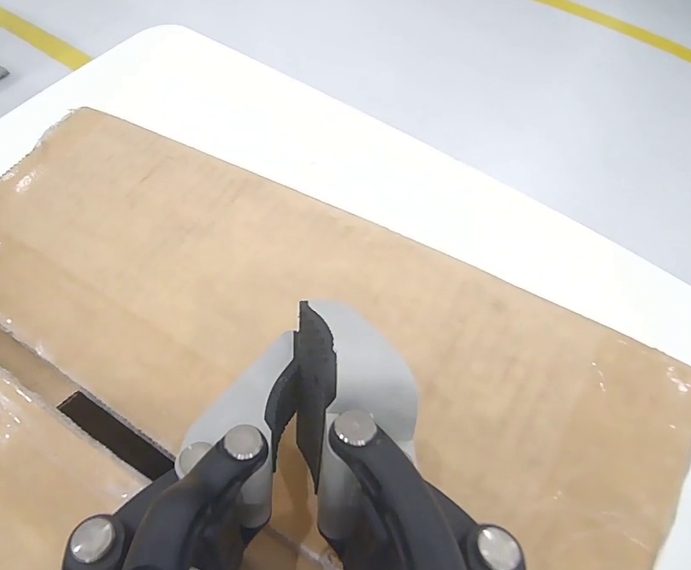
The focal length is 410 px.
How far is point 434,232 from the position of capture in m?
0.380

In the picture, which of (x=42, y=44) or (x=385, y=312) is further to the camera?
(x=42, y=44)

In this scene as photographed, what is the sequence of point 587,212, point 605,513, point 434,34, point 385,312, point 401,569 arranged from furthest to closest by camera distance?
point 434,34 > point 587,212 > point 385,312 > point 605,513 > point 401,569

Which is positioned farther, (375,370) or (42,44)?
(42,44)

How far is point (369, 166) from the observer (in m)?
0.424

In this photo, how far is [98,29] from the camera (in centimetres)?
169.4

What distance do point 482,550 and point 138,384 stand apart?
0.374 ft

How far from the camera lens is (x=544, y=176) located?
1270mm

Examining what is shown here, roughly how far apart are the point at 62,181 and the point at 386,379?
181mm

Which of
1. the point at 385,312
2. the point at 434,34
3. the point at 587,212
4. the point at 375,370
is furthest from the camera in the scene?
the point at 434,34

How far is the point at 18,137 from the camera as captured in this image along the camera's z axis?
457 millimetres

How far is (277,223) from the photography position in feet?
0.569

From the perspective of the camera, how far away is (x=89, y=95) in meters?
0.496

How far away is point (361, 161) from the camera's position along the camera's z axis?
1.404 feet

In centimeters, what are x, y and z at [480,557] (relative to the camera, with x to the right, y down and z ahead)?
(2.3, 4.6, 6.5)

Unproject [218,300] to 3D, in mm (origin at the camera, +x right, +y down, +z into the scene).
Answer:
(-49, 6, 150)

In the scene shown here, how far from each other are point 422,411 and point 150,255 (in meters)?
0.120

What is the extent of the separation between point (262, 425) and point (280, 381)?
0.052 ft

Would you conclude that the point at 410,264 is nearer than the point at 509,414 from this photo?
No

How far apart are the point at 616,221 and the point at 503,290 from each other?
124.6 cm

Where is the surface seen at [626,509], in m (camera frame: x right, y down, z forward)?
(0.081, 0.065, 0.115)

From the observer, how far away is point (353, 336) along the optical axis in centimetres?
10.2

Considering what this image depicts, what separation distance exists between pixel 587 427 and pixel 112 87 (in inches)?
23.56
